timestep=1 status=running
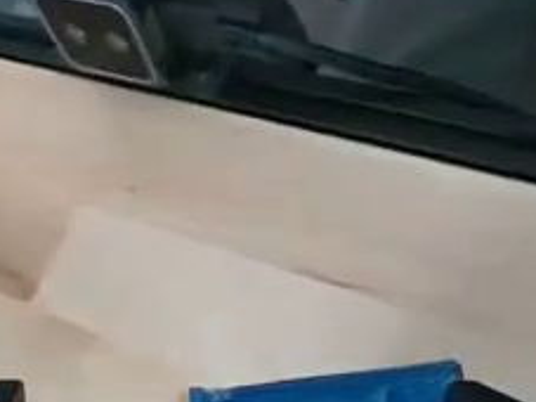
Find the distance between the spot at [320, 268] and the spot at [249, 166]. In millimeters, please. Roughly 48 millimetres.
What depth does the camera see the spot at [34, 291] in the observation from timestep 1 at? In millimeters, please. Roughly 280 millimetres.
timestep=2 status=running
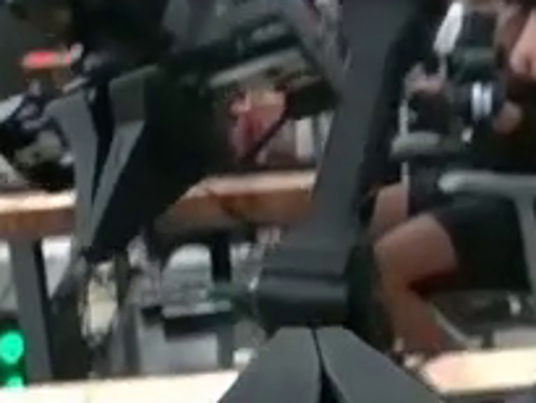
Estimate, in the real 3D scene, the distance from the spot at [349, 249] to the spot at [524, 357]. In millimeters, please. Roughly 277 millimetres.
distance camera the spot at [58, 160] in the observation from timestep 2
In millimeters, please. Roughly 416 millimetres.
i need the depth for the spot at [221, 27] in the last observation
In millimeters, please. Roughly 337 millimetres.
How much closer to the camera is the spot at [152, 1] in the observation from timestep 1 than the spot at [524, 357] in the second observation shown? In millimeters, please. 503 millimetres.
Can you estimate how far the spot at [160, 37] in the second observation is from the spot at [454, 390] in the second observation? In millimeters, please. Roughly 436 millimetres.
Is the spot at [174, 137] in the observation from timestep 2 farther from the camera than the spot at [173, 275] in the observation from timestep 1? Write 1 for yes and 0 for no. 1
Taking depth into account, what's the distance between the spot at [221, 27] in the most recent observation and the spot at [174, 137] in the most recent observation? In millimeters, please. Roughly 55 millimetres.
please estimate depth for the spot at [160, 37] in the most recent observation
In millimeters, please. Roughly 381 millimetres.
